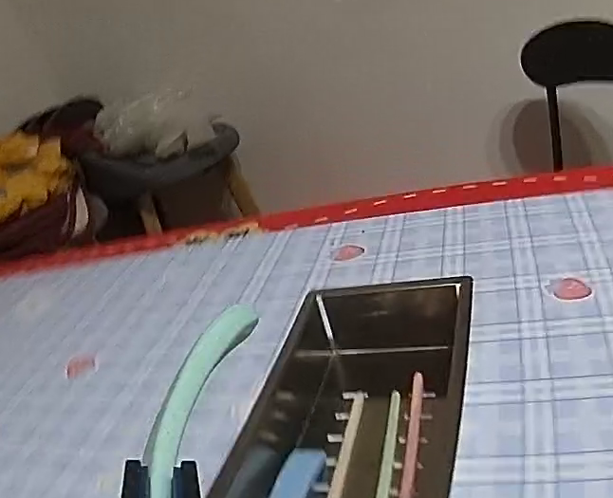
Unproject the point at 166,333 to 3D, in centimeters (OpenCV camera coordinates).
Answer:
(-10.5, 6.3, 42.7)

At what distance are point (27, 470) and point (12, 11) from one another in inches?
52.11

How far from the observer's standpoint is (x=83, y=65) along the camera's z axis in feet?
4.27

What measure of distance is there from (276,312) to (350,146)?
913mm

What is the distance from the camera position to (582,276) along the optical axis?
34.8cm

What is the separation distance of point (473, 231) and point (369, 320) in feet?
0.49

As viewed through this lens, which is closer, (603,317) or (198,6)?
(603,317)

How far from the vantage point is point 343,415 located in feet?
0.98

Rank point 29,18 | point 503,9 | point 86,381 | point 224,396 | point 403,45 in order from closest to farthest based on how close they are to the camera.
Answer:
point 224,396 < point 86,381 < point 503,9 < point 403,45 < point 29,18

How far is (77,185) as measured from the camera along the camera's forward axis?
1.04m

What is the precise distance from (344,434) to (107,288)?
33.4 centimetres

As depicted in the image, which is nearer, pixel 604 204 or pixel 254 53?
pixel 604 204

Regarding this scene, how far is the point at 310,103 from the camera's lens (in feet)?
4.10

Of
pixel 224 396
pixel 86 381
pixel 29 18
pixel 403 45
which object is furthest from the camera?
pixel 29 18

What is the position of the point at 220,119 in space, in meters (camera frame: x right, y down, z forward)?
(-0.186, -0.298, 1.307)

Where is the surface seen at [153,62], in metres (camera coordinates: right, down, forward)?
(-0.332, -0.439, 1.272)

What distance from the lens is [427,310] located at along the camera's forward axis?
32.0cm

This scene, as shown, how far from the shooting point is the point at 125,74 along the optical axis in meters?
1.30

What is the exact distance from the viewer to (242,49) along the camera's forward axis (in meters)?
1.23

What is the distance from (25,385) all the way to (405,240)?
0.32m

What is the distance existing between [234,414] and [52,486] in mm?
118

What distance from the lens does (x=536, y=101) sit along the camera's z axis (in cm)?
113.2
